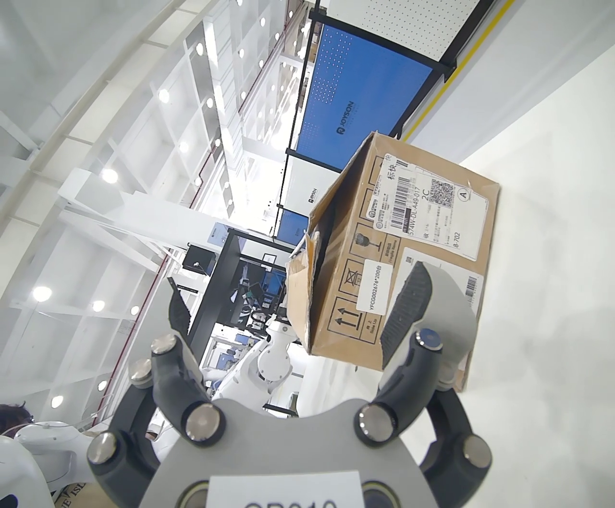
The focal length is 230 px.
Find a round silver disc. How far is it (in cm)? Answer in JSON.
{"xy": [203, 420], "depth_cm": 5.6}
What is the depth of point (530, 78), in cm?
90.2
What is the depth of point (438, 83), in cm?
180.4
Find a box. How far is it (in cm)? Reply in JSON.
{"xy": [400, 205], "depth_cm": 24.1}
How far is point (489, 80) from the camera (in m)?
1.186
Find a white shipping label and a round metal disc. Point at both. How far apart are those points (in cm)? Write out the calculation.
White shipping label: at (375, 286), depth ≈ 22.4 cm
Round metal disc: at (376, 425), depth ≈ 5.6 cm
Difference across the image ≈ 5.5 cm
Depth difference = 22.4 - 5.6 = 16.8 cm
Distance = √(difference across the image² + depth difference²) = √(5.5² + 16.8²) = 17.7 cm
